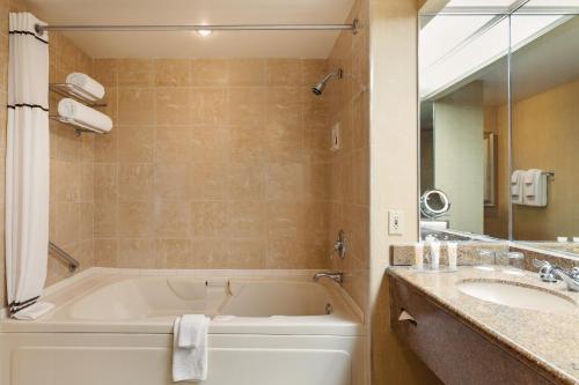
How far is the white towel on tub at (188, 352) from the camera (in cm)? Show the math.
Endpoints: (192, 314), (188, 381)
Actual size ≈ 32.6 cm
Apparent size = √((192 - 188)² + (381 - 314)²) = 67 px
Focal length ≈ 350 px
Depth = focal length × actual size / apparent size = 350 × 32.6 / 67 = 170.3 cm
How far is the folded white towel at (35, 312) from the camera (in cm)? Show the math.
Endpoints: (16, 319), (50, 302)
Actual size ≈ 19.9 cm
Apparent size = √((50 - 16)² + (319 - 302)²) = 38 px
Depth = focal length × actual size / apparent size = 350 × 19.9 / 38 = 183.3 cm
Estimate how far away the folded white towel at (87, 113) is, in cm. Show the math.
Endpoints: (57, 107), (112, 127)
Actual size ≈ 36.5 cm
Apparent size = √((112 - 57)² + (127 - 107)²) = 59 px
Depth = focal length × actual size / apparent size = 350 × 36.5 / 59 = 216.5 cm
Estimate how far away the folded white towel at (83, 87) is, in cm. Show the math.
Endpoints: (68, 74), (103, 97)
Actual size ≈ 26.4 cm
Apparent size = √((103 - 68)² + (97 - 74)²) = 42 px
Depth = focal length × actual size / apparent size = 350 × 26.4 / 42 = 220.0 cm
